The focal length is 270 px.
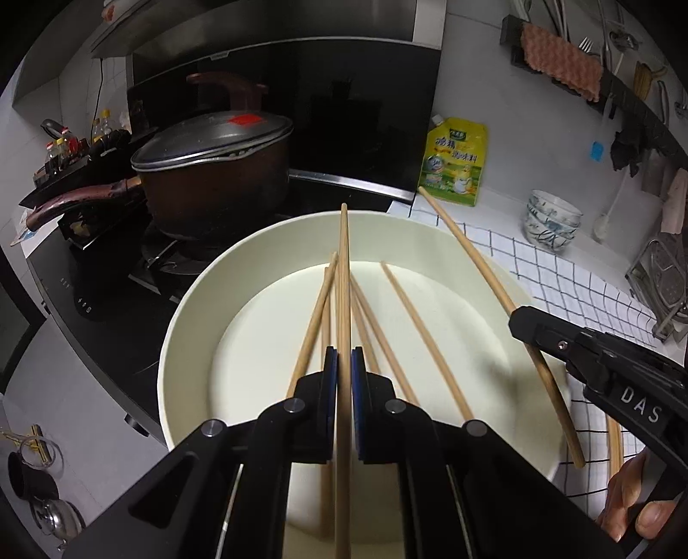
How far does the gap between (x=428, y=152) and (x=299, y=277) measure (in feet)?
1.231

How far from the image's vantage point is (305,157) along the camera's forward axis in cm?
48.1

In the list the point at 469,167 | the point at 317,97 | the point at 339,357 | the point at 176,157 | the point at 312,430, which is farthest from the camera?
the point at 469,167

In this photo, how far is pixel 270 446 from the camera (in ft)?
0.197

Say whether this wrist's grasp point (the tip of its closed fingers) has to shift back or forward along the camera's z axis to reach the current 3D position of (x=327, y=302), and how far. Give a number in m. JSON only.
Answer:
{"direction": "forward", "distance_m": 0.103}

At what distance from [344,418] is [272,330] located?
129mm

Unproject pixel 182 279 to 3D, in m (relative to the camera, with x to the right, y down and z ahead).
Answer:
(-0.169, -0.009, 0.239)

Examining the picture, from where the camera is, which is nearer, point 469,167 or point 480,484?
point 480,484

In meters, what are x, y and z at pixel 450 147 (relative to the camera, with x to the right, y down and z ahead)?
(0.206, -0.273, 0.428)

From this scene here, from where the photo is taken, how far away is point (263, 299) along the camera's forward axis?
236 millimetres

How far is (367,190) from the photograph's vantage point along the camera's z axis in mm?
478

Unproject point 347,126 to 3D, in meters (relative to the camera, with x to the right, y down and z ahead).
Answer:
(0.006, -0.294, 0.414)

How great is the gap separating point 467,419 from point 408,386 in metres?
0.055

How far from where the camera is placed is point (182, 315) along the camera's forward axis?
0.504 ft

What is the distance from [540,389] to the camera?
15.7 cm

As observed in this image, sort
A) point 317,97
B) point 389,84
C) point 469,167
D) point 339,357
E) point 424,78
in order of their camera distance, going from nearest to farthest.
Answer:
point 339,357, point 424,78, point 389,84, point 317,97, point 469,167

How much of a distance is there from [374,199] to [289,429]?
0.441 meters

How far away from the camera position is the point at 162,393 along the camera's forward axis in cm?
11.2

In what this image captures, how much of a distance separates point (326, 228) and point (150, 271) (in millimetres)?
187

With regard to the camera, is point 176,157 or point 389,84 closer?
point 176,157

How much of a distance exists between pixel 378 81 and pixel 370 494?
0.523 meters

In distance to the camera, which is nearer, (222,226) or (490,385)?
(490,385)

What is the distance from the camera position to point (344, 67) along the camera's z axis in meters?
0.333

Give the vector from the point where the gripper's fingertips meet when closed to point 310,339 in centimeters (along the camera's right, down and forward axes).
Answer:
(-2.7, 0.6, 7.6)

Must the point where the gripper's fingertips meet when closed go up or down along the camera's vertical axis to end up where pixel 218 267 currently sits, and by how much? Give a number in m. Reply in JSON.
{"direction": "up", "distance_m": 0.051}

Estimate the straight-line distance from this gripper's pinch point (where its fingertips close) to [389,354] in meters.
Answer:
0.088

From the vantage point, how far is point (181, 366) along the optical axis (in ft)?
0.467
